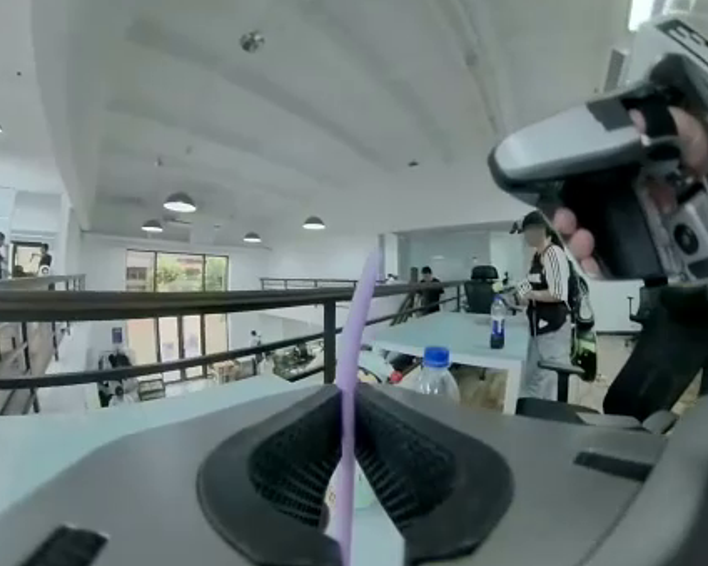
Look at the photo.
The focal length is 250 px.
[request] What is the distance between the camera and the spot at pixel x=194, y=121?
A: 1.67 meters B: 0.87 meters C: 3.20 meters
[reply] C: 3.20 meters
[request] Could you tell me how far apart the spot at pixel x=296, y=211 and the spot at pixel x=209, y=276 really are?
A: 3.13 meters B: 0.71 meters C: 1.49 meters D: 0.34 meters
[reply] A: 3.13 meters
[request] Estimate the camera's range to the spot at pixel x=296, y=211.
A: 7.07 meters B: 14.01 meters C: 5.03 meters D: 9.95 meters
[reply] A: 7.07 meters
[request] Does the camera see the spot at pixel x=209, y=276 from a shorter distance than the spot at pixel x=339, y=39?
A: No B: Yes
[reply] A: No
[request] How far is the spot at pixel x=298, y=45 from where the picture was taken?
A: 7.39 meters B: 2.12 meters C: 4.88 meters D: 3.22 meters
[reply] B: 2.12 meters
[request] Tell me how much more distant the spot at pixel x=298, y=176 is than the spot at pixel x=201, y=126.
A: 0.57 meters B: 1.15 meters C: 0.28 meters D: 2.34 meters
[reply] D: 2.34 meters
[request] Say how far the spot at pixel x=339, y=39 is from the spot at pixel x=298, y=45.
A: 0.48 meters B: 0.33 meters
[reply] A: 0.48 meters
